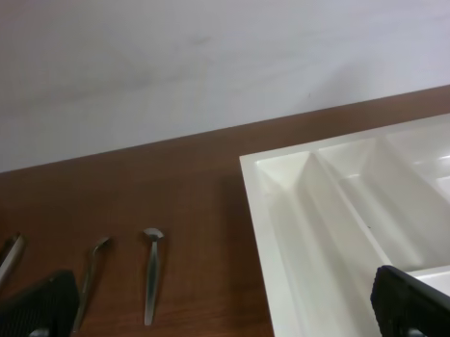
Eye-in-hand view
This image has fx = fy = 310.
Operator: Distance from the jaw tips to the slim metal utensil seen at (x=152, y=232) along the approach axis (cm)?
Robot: Roughly 24.9 centimetres.
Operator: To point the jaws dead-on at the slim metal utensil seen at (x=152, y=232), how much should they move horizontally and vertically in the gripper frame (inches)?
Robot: Left: 3.7 inches, down: 6.5 inches.
